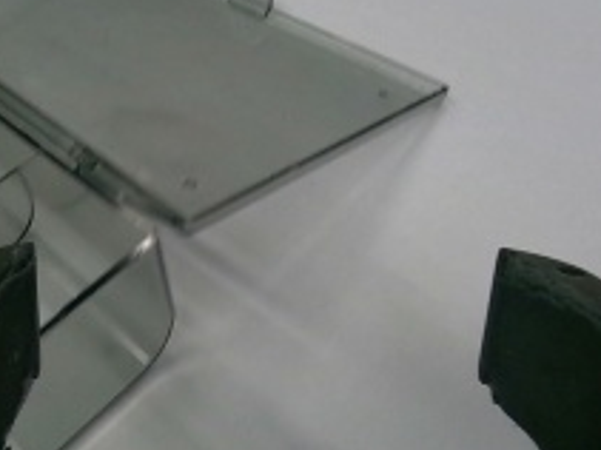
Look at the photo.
Of the pair pixel (86, 405) and pixel (420, 81), the one farther out is pixel (420, 81).
Pixel (138, 408) and pixel (86, 405) sit about 0.5 inches from each other.
The camera is separated from pixel (121, 118) by 8.4 inches.
The camera sees pixel (363, 271) at a depth of 6.9 inches.
Pixel (138, 408) has a depth from the camera of 5.8 inches.
